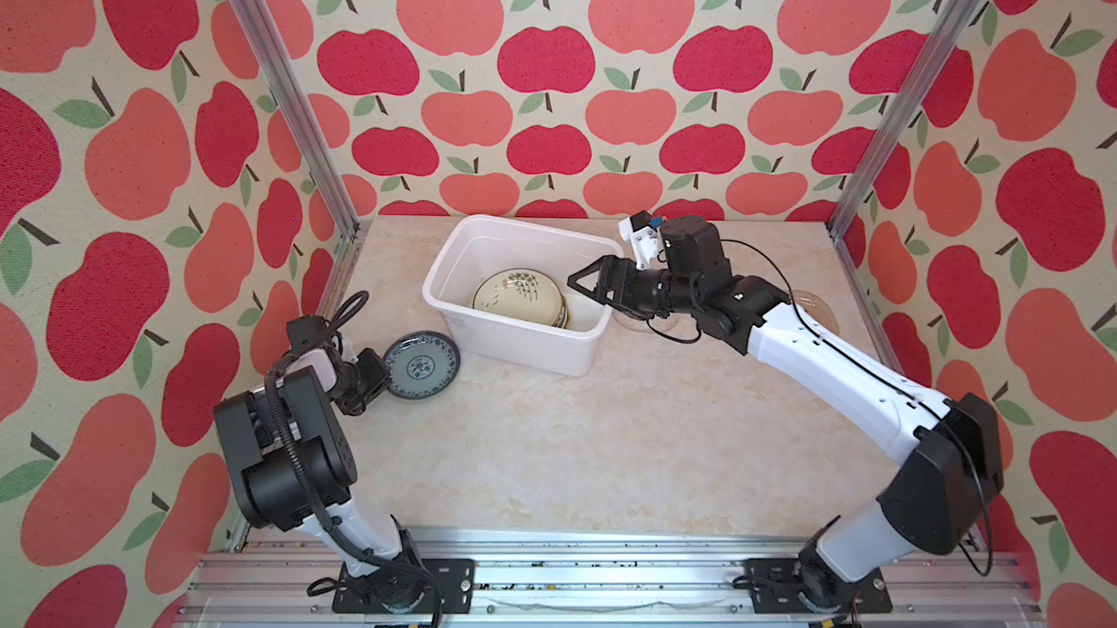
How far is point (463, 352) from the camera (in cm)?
100.7
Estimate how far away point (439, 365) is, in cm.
99.0
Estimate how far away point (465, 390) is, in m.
0.97
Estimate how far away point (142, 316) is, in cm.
66.4
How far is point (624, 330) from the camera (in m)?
1.04
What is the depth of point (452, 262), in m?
0.97
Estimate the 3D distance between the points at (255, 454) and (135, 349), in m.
0.32
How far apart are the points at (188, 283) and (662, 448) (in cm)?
78.8
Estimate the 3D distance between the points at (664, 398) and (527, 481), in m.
0.29
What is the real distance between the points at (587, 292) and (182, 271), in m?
0.58
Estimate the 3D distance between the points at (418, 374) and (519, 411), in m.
0.21
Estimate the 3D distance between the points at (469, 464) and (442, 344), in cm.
24.7
